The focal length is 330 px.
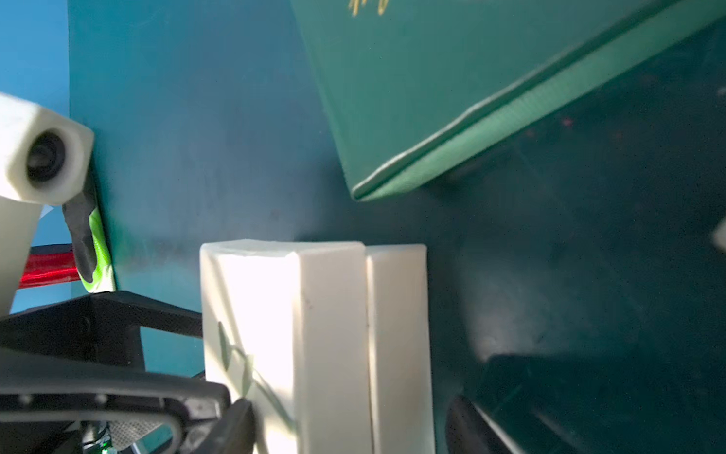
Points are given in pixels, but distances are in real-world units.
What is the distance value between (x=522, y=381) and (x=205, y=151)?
197 mm

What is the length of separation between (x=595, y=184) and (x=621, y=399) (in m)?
0.048

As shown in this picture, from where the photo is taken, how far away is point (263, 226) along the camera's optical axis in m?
0.165

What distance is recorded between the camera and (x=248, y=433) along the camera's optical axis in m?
0.087

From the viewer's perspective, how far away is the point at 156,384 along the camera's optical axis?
0.085 metres

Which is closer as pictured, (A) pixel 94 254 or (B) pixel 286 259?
(B) pixel 286 259

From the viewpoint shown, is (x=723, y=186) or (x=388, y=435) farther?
(x=388, y=435)

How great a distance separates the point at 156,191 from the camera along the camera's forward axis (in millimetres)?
250

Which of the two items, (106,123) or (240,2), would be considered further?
(106,123)

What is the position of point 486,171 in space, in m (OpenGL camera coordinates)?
(0.035, 0.015, -0.099)

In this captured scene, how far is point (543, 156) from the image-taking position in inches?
3.56

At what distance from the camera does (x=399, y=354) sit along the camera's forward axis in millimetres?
98

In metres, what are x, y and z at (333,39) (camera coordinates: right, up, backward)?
(-0.008, 0.046, -0.088)

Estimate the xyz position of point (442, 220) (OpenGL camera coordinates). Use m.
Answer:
(0.025, 0.002, -0.107)

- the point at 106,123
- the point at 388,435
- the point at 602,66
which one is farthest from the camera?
the point at 106,123

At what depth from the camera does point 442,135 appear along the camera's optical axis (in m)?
0.071

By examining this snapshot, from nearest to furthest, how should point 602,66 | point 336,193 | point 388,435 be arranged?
1. point 602,66
2. point 388,435
3. point 336,193

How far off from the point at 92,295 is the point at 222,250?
0.086 metres

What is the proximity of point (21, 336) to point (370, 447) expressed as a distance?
12.5 cm

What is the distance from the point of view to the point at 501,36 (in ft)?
0.210

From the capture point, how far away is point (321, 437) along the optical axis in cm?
7.7

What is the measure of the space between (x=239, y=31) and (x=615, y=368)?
0.665ft

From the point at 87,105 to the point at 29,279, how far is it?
20.6cm
